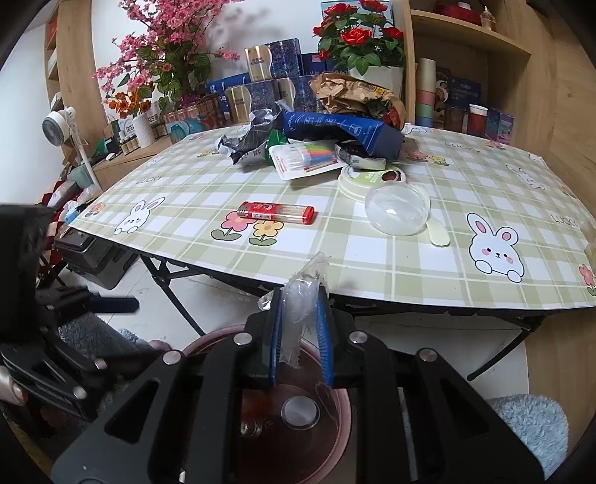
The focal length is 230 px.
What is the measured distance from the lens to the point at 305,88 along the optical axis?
0.732 meters

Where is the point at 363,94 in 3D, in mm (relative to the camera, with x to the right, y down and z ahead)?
(79, -177, 233)

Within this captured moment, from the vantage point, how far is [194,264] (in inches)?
7.89

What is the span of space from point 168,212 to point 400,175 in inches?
12.21

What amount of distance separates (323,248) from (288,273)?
0.039m

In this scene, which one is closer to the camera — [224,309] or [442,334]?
[442,334]

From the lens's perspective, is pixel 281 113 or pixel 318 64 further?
pixel 318 64

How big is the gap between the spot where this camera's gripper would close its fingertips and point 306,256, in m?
0.068

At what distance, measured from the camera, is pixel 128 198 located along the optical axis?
1.190 ft

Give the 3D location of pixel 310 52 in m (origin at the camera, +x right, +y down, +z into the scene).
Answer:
(0.052, -0.787, 0.734)

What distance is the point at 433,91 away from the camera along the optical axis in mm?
478

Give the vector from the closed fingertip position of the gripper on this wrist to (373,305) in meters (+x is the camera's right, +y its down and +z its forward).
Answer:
(0.054, 0.012, 0.027)

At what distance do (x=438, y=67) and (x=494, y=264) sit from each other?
2.576 feet

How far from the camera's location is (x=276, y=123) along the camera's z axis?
30.9 centimetres

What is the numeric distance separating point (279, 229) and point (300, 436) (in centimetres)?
41.0

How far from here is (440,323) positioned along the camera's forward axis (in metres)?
0.578

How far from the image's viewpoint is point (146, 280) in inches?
33.97

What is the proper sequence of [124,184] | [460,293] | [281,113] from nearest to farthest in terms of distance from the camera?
[460,293] < [281,113] < [124,184]

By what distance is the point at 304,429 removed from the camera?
1.102 ft

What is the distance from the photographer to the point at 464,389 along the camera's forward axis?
4.4 cm

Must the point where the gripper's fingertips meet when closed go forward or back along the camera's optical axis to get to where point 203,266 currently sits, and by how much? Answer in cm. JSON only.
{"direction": "forward", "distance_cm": 6.8}

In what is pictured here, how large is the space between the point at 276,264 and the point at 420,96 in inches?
25.36

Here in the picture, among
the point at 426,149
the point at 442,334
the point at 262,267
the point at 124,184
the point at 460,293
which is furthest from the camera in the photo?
the point at 442,334

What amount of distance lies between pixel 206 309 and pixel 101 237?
1.723ft

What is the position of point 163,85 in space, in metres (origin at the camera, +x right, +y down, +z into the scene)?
(-0.684, -0.778, 0.819)

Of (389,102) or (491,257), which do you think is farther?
(389,102)

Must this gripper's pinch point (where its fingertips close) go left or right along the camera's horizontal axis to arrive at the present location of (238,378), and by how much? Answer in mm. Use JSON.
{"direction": "left", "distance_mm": 19}
